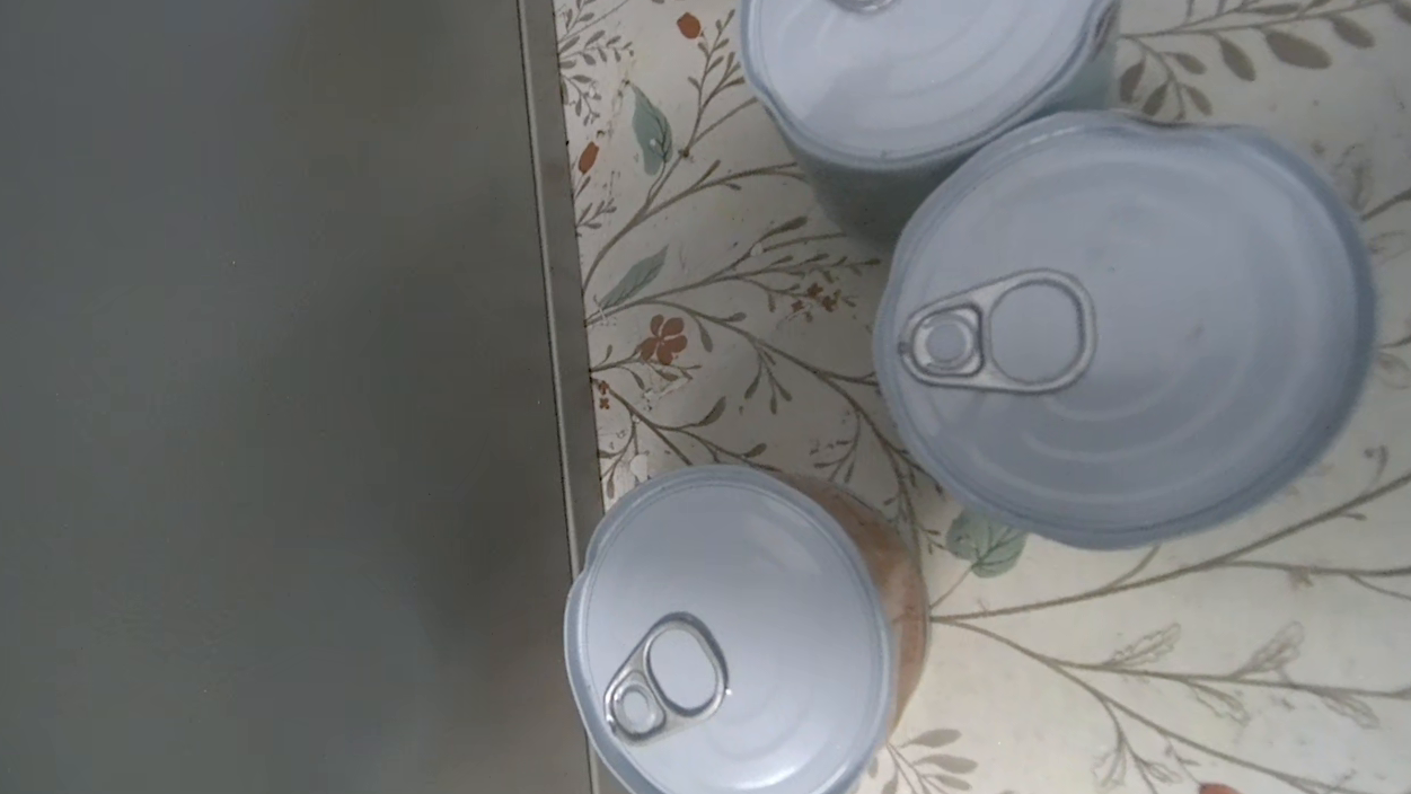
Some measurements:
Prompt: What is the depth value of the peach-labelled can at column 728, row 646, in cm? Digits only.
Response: 17

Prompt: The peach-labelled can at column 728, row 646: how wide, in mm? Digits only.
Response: 74

